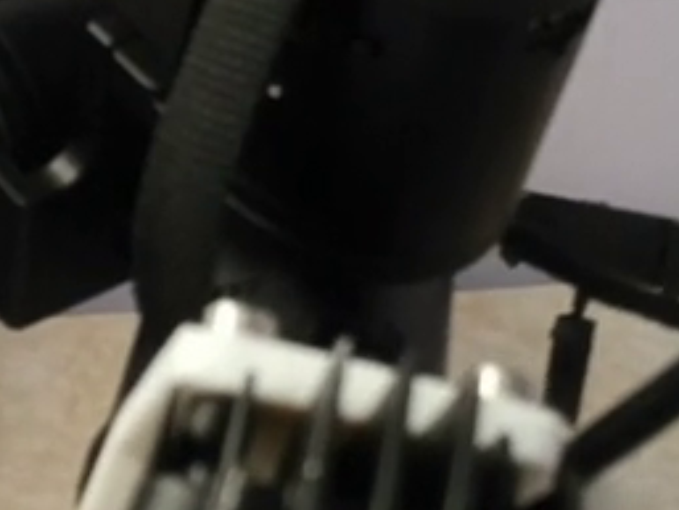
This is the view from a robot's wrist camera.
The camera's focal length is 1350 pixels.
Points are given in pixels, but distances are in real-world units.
> Measure the straight-line distance from the spot at (x=453, y=186) to the spot at (x=260, y=500).
roughly 10.3 centimetres
> Are the camera and the spot at (x=508, y=500) less than 5 centimetres apart?
no
> From this vantage point, how far off is the spot at (x=463, y=255)?
roughly 20.2 centimetres
> Between the spot at (x=550, y=289) and the spot at (x=350, y=305), which is further from where the shot was taken?
the spot at (x=550, y=289)
> Figure out whether the spot at (x=313, y=461) or the spot at (x=453, y=186) is nearer the camera.
the spot at (x=313, y=461)
> What depth does the camera see the spot at (x=260, y=500) at?
roughly 9.2 centimetres
